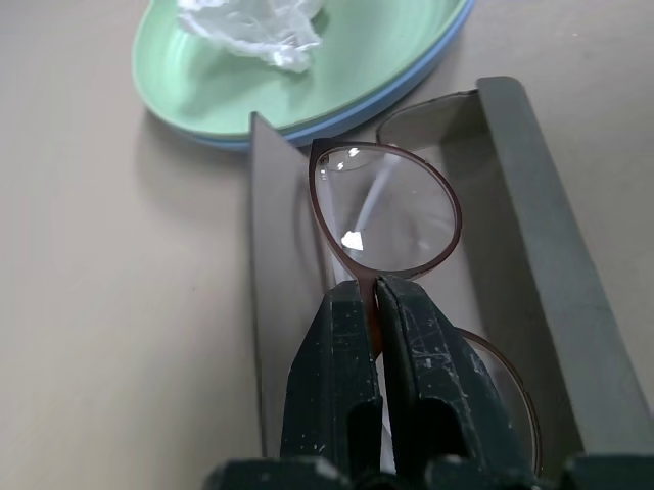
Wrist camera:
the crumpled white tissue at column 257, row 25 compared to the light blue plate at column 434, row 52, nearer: The light blue plate.
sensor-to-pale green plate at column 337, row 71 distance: 206 mm.
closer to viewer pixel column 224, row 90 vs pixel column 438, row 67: Pixel column 438, row 67.
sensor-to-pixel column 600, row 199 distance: 140 mm.
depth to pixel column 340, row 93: 199 mm.
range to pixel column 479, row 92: 141 mm.
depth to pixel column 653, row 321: 121 mm.
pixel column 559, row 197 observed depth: 120 mm.
